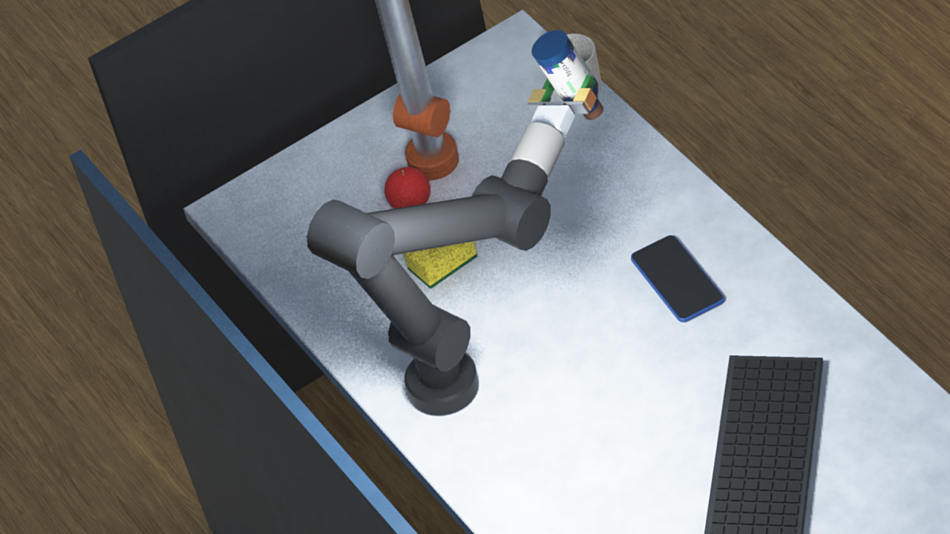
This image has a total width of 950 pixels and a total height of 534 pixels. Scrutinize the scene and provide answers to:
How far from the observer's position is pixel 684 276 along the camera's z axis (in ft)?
13.90

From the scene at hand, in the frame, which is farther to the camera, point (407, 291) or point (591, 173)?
point (591, 173)

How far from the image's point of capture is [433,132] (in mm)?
4377

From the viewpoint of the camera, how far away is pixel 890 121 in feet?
17.61

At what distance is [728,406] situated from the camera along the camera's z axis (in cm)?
405.5

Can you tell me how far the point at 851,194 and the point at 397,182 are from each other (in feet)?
3.88

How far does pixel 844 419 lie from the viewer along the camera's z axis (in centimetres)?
403.0

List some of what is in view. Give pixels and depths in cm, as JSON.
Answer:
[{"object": "phone", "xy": [677, 278], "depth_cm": 423.6}, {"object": "bottle", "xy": [564, 67], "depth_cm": 408.7}]

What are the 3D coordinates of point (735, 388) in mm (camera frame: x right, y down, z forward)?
(358, 167, 4074)

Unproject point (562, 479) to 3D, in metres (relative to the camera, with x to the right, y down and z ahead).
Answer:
(0.120, 0.290, 4.038)

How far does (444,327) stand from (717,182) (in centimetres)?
139.7

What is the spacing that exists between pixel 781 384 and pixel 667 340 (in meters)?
0.19

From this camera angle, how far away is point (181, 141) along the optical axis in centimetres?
465.7

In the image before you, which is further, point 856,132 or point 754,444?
point 856,132

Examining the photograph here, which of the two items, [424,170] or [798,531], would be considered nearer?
[798,531]

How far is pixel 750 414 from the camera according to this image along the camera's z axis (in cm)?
404.0

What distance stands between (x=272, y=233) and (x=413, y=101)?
0.30 m

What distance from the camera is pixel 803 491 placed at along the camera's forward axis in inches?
155.23
